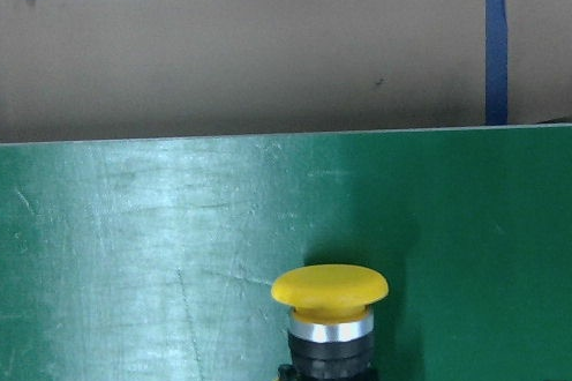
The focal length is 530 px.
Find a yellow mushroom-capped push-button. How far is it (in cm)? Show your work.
Location: (325, 294)
Edge pixels: (272, 294), (386, 294)
Apparent size = 386 - 272 = 114 px
Real size ≈ 4.0 cm
Distance from the camera = focal length * real size / apparent size = 530 * 4.0 / 114 = 18.6 cm
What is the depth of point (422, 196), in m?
0.19
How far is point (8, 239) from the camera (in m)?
0.21
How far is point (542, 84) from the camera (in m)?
0.25
